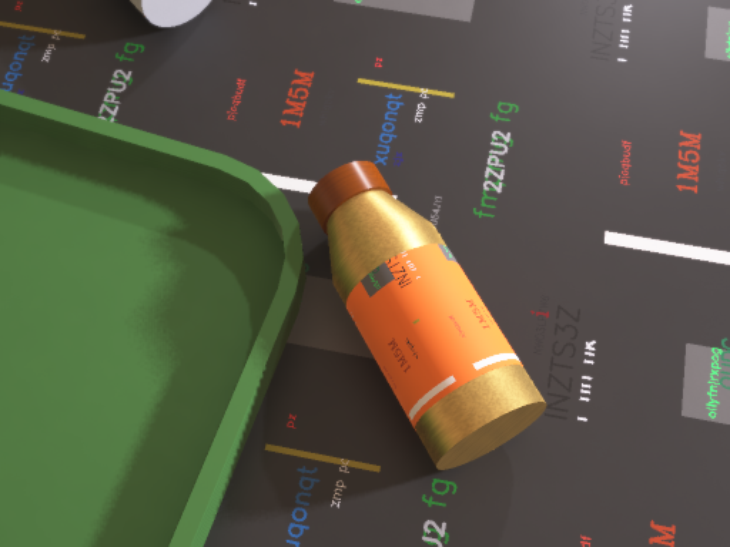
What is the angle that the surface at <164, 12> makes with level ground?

~90 degrees

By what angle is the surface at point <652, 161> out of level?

~0 degrees

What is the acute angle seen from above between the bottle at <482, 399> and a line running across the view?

~62 degrees

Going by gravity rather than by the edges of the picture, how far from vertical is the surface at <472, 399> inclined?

~78 degrees

